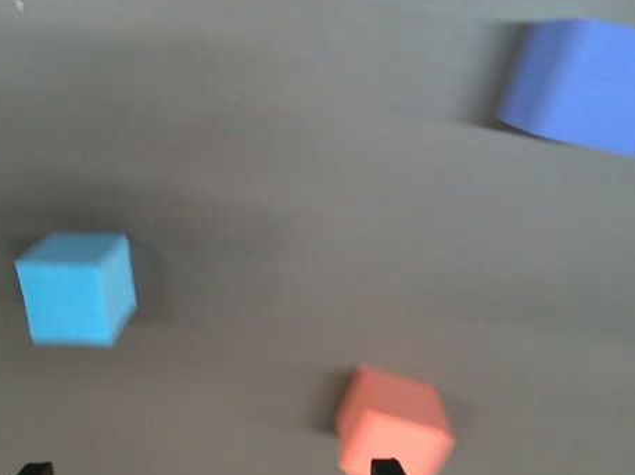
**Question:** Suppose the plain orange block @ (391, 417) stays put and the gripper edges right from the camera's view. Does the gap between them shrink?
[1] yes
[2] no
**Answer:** 1

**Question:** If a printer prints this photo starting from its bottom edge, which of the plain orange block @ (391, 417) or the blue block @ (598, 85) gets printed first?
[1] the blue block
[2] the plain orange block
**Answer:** 2

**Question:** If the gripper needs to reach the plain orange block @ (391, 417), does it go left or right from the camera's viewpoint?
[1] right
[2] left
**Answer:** 1

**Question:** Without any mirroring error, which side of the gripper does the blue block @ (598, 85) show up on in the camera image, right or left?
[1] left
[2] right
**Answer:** 2

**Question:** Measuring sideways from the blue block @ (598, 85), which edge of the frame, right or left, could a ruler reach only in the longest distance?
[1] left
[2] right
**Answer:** 1

